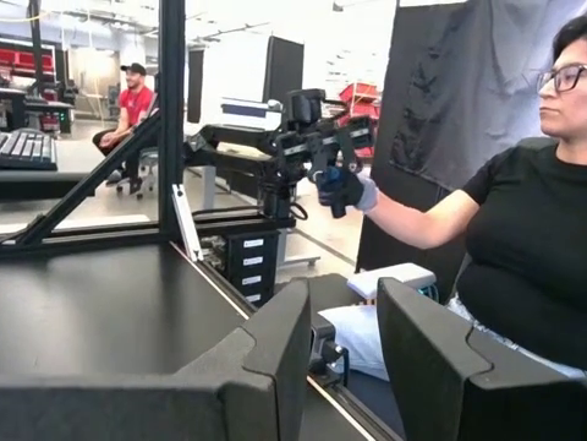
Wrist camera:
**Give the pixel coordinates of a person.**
(575, 210)

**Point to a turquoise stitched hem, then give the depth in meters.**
I can't spot any turquoise stitched hem.

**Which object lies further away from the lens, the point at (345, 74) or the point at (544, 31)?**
The point at (345, 74)

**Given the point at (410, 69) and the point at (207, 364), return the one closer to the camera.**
The point at (207, 364)

